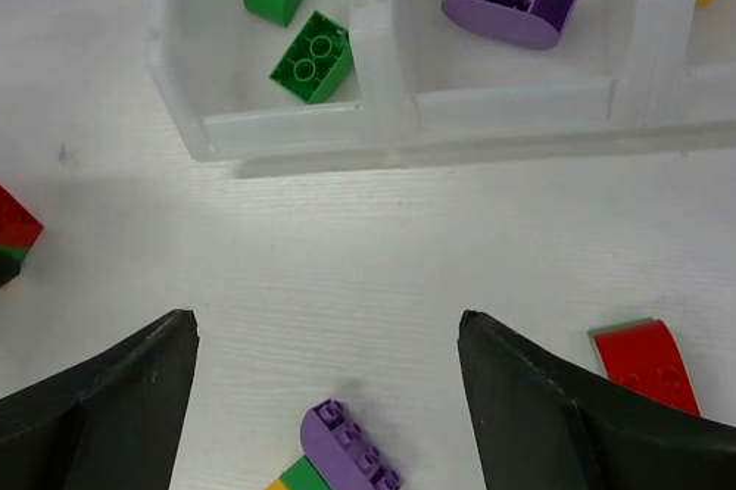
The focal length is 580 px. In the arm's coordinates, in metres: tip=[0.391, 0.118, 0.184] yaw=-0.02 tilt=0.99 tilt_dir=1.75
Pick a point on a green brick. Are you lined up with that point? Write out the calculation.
Green brick: at (302, 478)
Spot straight below the gripper: (429, 311)
Gap right in the picture ~ -0.064 m
Gap up in the picture ~ -0.087 m
Picture right, in the arm's axes = (cos(yaw), sin(yaw)) = (cos(-0.02), sin(-0.02)) = (1.000, -0.020)
Picture up, in the arm's axes = (-sin(yaw), cos(yaw)) = (0.020, 1.000)
Move = gap right * picture right + gap up * picture up = -0.064 * (1.000, -0.020) + (-0.087) * (0.020, 1.000) = (-0.066, -0.086) m
Target = tip + move = (0.391, 0.118) + (-0.066, -0.086) = (0.325, 0.032) m
Length of the move = sqrt((-0.066)**2 + (-0.086)**2) = 0.108 m
Lined up (within 0.02 m)? 0.108 >= 0.02, so no
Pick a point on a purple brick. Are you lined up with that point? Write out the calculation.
Purple brick: at (345, 456)
Spot straight below the gripper: (429, 311)
Gap right in the picture ~ -0.041 m
Gap up in the picture ~ -0.074 m
Picture right, in the arm's axes = (cos(yaw), sin(yaw)) = (cos(-0.02), sin(-0.02)) = (1.000, -0.020)
Picture up, in the arm's axes = (-sin(yaw), cos(yaw)) = (0.020, 1.000)
Move = gap right * picture right + gap up * picture up = -0.041 * (1.000, -0.020) + (-0.074) * (0.020, 1.000) = (-0.042, -0.073) m
Target = tip + move = (0.391, 0.118) + (-0.042, -0.073) = (0.349, 0.045) m
Length of the move = sqrt((-0.042)**2 + (-0.073)**2) = 0.084 m
Lined up (within 0.02 m)? 0.084 >= 0.02, so no
